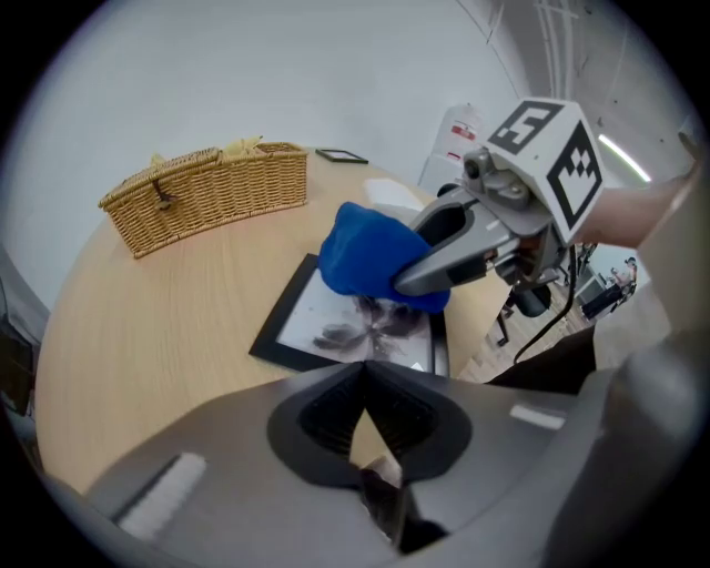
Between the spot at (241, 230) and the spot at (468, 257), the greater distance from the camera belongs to the spot at (241, 230).
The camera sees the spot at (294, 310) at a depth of 5 inches.
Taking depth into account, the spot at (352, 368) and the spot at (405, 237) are 4 inches apart.
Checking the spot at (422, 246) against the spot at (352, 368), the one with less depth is the spot at (352, 368).
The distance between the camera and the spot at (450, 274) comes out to 5 inches.
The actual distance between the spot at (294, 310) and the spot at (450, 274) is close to 5 inches.
